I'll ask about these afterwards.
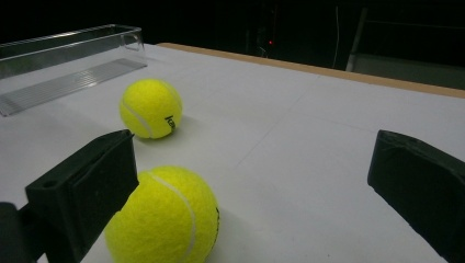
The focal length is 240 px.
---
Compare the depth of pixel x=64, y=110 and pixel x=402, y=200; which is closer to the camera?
pixel x=402, y=200
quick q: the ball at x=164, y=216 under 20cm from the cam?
yes
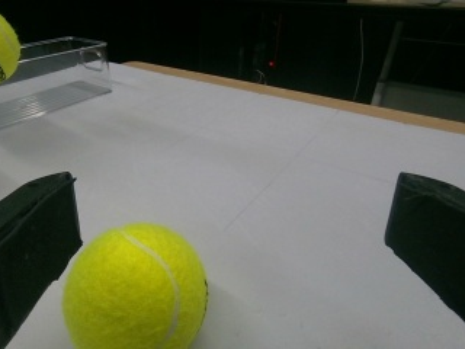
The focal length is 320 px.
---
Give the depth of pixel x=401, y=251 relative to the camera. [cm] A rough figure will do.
roughly 9cm
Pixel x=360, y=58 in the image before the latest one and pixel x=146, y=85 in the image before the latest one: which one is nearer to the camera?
pixel x=146, y=85 in the image before the latest one
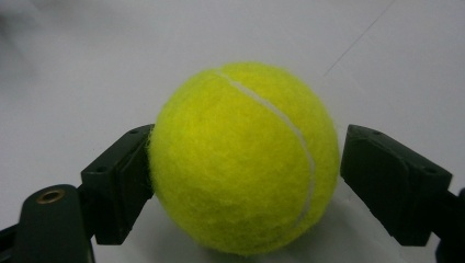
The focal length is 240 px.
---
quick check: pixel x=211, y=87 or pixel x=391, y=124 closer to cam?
pixel x=211, y=87
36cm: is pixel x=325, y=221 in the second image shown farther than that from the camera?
no
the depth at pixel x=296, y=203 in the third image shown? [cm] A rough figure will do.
roughly 6cm
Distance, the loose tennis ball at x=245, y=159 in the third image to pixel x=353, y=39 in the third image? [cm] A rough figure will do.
roughly 16cm
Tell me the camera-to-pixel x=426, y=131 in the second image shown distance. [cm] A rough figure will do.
roughly 39cm
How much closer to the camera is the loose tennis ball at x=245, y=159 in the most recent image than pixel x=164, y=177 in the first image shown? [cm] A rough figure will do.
7cm
